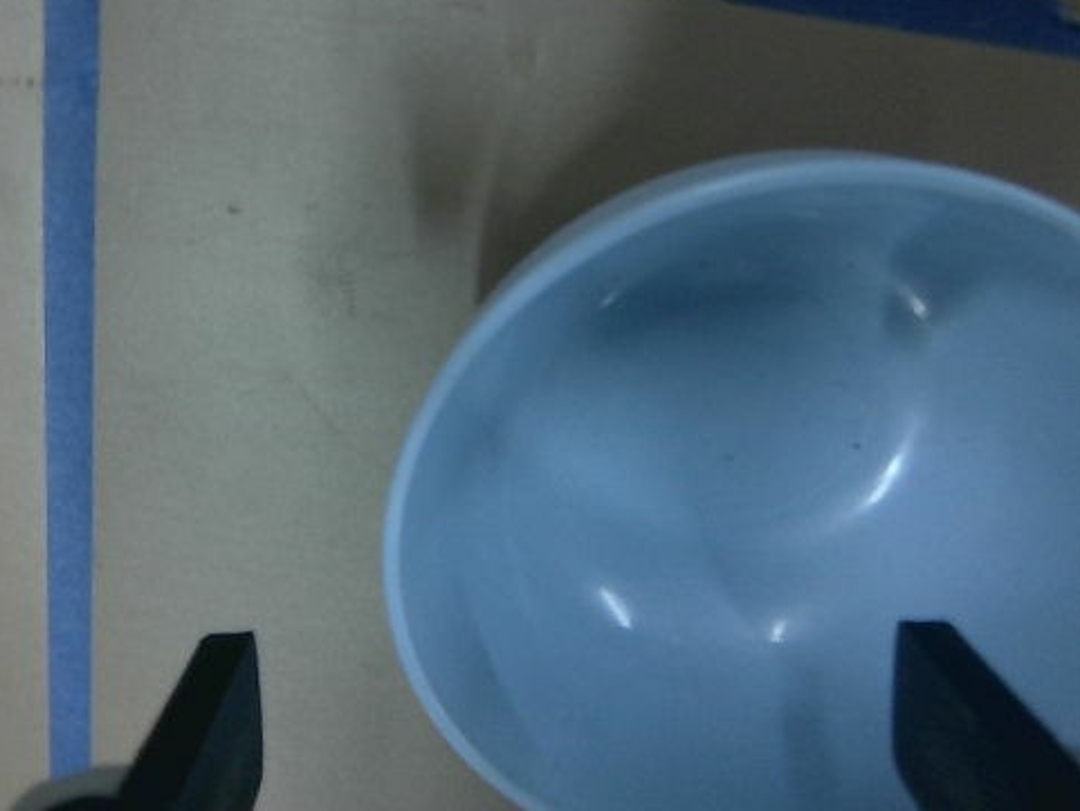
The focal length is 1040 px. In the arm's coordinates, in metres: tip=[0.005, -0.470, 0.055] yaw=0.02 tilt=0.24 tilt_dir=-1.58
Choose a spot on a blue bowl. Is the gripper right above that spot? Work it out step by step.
Blue bowl: at (793, 405)
Going straight down, the gripper lands at: (554, 482)
Error right in the image ~ 0.048 m
Error up in the image ~ 0.012 m
Image right, in the arm's axes = (cos(yaw), sin(yaw)) = (cos(0.02), sin(0.02)) = (1.000, 0.020)
Image up, in the arm's axes = (-sin(yaw), cos(yaw)) = (-0.020, 1.000)
Move = error right * image right + error up * image up = 0.048 * (1.000, 0.020) + 0.012 * (-0.020, 1.000) = (0.048, 0.013) m
Goal = tip + move = (0.005, -0.470) + (0.048, 0.013) = (0.053, -0.457) m
Length of the move = sqrt(0.048**2 + 0.013**2) = 0.050 m
Lined up (within 0.02 m)? 0.050 >= 0.02, so no
